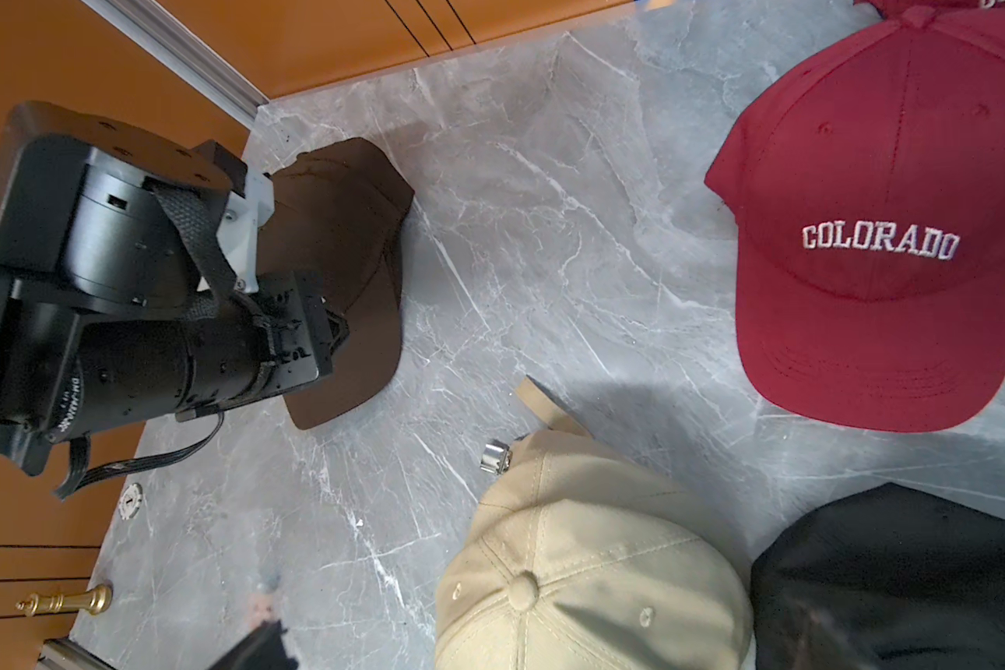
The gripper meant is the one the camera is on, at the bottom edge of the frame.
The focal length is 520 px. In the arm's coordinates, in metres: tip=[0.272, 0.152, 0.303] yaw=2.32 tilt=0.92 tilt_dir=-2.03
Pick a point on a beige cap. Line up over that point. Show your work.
Beige cap: pixel (593, 609)
Going straight down, the gripper lands at: (717, 603)
Offset right in the image ≈ -0.052 m
Offset up in the image ≈ -0.003 m
Image right, in the arm's axes = (cos(yaw), sin(yaw)) = (cos(2.32), sin(2.32)) = (-0.681, 0.732)
Image up, in the arm's axes = (-sin(yaw), cos(yaw)) = (-0.732, -0.681)
Move = offset right · image right + offset up · image up = -0.052 · (-0.681, 0.732) + (-0.003) · (-0.732, -0.681) = (0.038, -0.036) m
Goal = tip + move = (0.272, 0.152) + (0.038, -0.036) = (0.310, 0.116) m
Length of the move = √(0.038² + (-0.036)²) = 0.052 m
Lined up already (within 0.02 m)? 0.052 ≥ 0.02, so no
